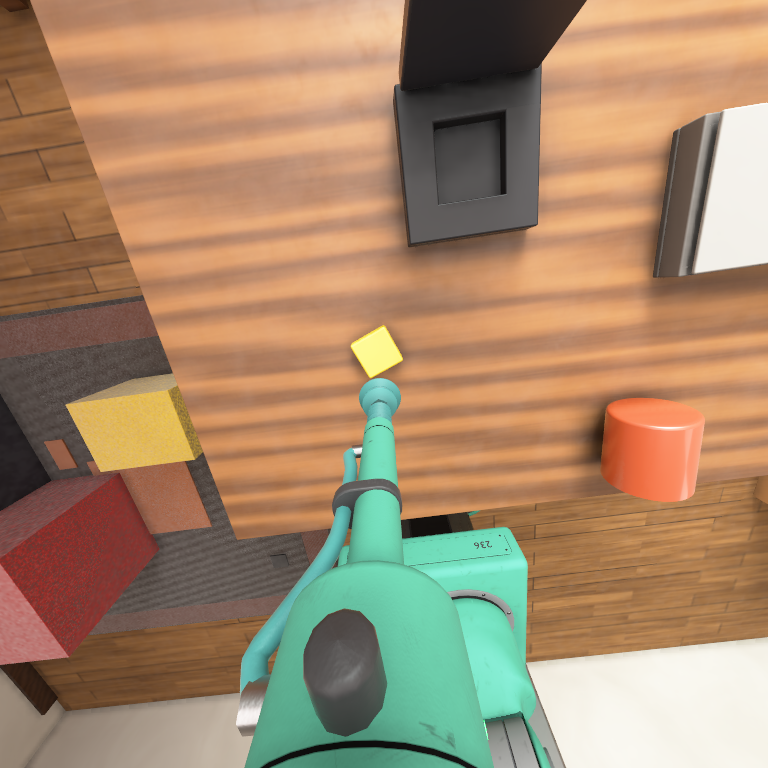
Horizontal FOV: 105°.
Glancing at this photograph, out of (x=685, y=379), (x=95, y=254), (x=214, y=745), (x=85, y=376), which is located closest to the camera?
(x=685, y=379)

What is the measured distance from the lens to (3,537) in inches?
38.47

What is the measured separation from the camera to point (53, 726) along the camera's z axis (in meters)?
1.832

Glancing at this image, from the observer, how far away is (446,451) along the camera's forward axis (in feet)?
1.437

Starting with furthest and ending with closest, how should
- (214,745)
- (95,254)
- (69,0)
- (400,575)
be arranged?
(214,745), (95,254), (69,0), (400,575)

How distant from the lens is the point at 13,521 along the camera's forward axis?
1.055 m

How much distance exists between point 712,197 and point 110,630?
9.000ft

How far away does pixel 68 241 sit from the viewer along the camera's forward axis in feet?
3.415

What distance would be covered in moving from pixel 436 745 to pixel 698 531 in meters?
2.271

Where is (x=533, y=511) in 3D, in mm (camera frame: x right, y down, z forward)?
(734, 626, 1446)

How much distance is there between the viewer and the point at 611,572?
1.583 metres

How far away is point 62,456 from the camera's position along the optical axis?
1263mm

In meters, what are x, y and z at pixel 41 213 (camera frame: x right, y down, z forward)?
(-1.178, -0.586, 1.013)

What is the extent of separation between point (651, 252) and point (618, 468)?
0.885 ft

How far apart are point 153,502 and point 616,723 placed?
2574mm

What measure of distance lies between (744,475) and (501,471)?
382 mm

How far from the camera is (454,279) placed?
1.186 ft

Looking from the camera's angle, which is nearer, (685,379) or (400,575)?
(400,575)

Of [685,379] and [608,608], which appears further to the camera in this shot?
[608,608]

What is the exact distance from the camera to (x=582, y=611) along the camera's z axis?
5.498 ft

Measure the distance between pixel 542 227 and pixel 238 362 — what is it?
0.412 meters

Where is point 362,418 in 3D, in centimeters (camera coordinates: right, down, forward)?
(-3.1, 4.9, 41.9)

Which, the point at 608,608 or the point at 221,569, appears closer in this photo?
the point at 221,569
